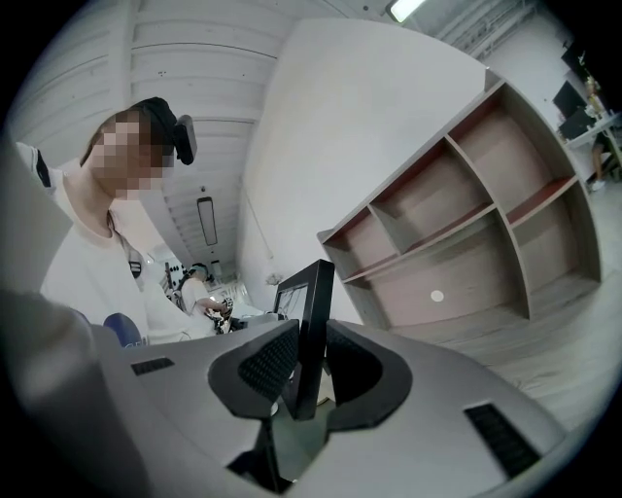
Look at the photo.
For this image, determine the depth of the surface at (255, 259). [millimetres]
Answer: Its depth is about 2469 mm.
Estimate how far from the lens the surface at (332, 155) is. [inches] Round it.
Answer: 30 in or so.
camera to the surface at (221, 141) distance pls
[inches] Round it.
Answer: Estimated at 57 in.
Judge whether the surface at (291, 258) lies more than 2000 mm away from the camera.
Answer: Nope.
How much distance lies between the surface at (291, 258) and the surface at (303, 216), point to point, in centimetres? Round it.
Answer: Just about 50 cm.
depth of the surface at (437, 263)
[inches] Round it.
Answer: It's roughly 19 in from the lens.
